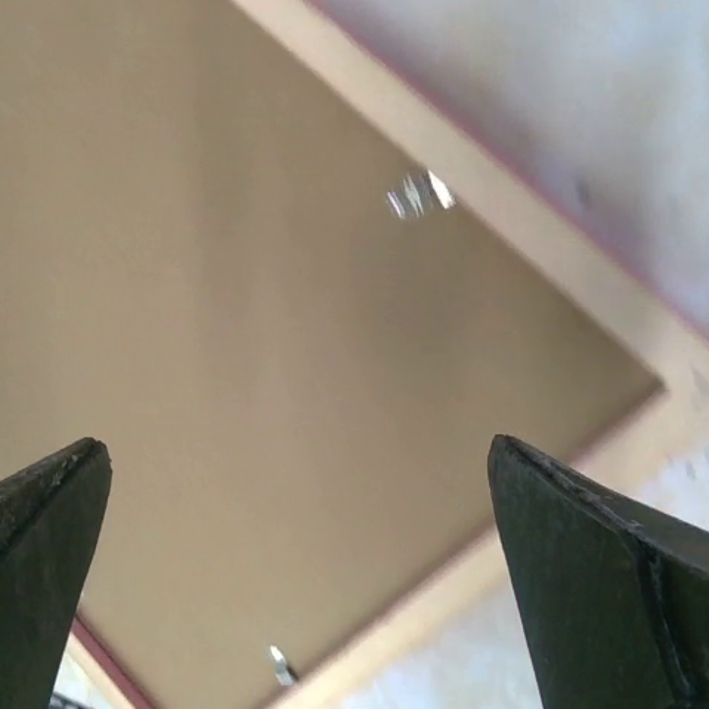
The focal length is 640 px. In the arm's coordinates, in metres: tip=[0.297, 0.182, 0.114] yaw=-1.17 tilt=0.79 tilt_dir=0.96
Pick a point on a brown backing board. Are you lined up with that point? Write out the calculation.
Brown backing board: at (90, 222)
Spot straight below the gripper: (427, 365)
Gap right in the picture: about -0.159 m
Gap up in the picture: about 0.049 m
Picture right, in the arm's axes = (cos(yaw), sin(yaw)) = (cos(-1.17), sin(-1.17)) = (0.390, -0.921)
Picture up, in the arm's axes = (-sin(yaw), cos(yaw)) = (0.921, 0.390)
Move = gap right * picture right + gap up * picture up = -0.159 * (0.390, -0.921) + 0.049 * (0.921, 0.390) = (-0.017, 0.166) m
Target = tip + move = (0.297, 0.182) + (-0.017, 0.166) = (0.280, 0.348) m
Length of the move = sqrt((-0.017)^2 + 0.166^2) = 0.167 m
Lined up (within 0.02 m)? 0.167 >= 0.02, so no
